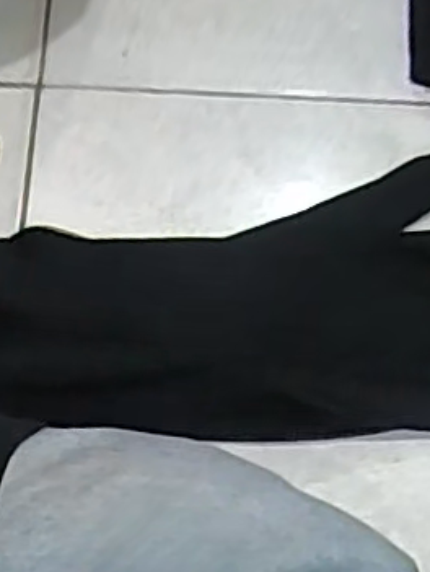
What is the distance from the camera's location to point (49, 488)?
12.53 inches

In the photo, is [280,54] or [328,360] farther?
[280,54]

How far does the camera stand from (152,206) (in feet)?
1.99

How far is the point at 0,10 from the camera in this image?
2.223 ft

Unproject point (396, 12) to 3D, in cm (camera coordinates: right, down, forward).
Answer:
(13.0, -19.7, 70.5)

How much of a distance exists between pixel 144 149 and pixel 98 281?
0.12 meters

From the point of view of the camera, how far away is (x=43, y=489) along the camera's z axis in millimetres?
318

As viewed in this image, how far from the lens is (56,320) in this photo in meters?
0.53

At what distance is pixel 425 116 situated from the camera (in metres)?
0.67

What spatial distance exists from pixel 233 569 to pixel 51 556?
0.06 m

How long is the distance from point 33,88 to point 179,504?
0.41 m

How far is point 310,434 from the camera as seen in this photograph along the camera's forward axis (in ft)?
1.73

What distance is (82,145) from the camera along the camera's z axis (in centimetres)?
62.2

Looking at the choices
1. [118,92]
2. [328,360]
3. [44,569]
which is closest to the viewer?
[44,569]

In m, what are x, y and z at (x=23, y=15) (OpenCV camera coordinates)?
(-0.135, -0.191, 0.678)

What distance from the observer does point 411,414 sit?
0.53 metres

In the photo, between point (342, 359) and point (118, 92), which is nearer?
point (342, 359)

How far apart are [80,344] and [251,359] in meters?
0.10

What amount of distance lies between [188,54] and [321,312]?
8.95 inches

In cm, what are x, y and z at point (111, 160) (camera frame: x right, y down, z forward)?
(-6.7, -8.1, 62.3)

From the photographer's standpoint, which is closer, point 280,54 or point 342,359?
point 342,359

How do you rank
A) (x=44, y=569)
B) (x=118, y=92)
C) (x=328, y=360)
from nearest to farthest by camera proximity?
(x=44, y=569) → (x=328, y=360) → (x=118, y=92)

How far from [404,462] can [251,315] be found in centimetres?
11.5
